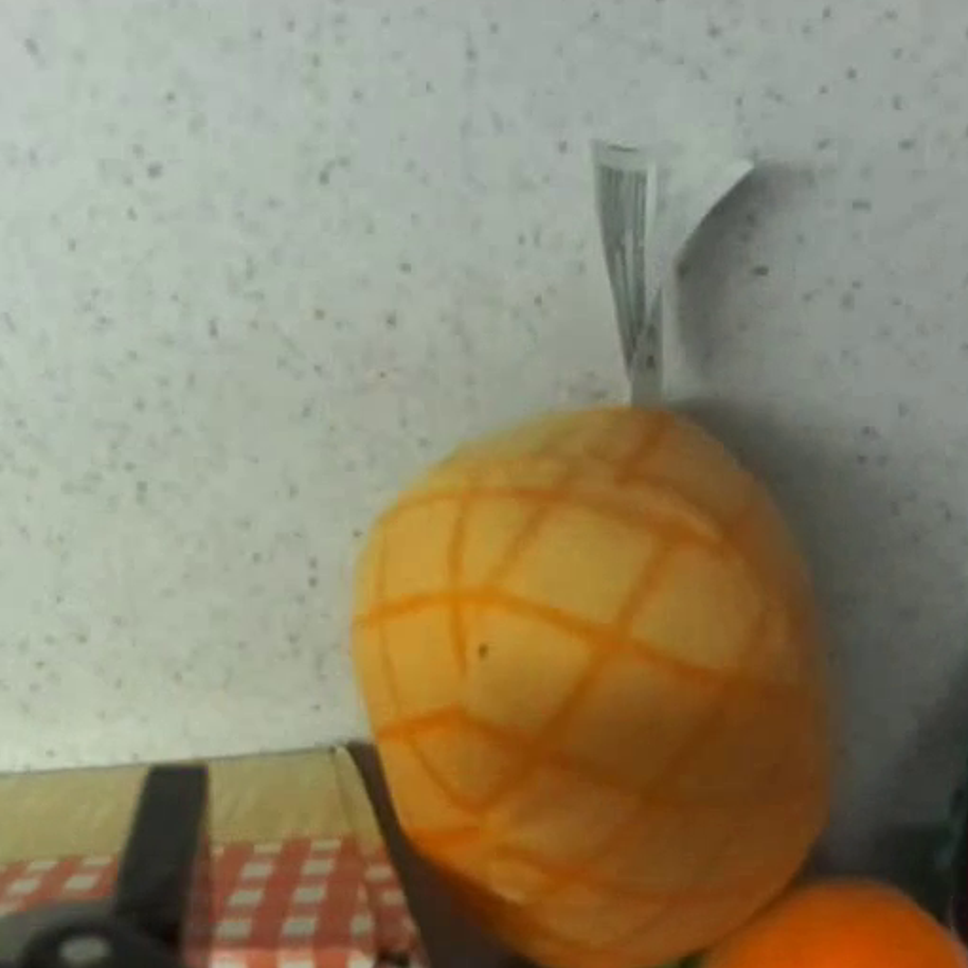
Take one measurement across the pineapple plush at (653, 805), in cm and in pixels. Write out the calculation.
Actual size ≈ 6.5 cm
Edge pixels: (453, 886), (831, 734)
Apparent size = √((831 − 453)² + (886 − 734)²) = 407 px
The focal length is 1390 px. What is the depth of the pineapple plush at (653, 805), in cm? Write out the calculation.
Depth = focal length × actual size ÷ apparent size = 1390 × 6.5 ÷ 407 = 22.2 cm
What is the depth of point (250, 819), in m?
0.269
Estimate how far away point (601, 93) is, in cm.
24.0
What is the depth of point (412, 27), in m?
0.238
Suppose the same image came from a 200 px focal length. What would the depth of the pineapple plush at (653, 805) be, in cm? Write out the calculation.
Depth = focal length × actual size ÷ apparent size = 200 × 6.5 ÷ 407 = 3.2 cm
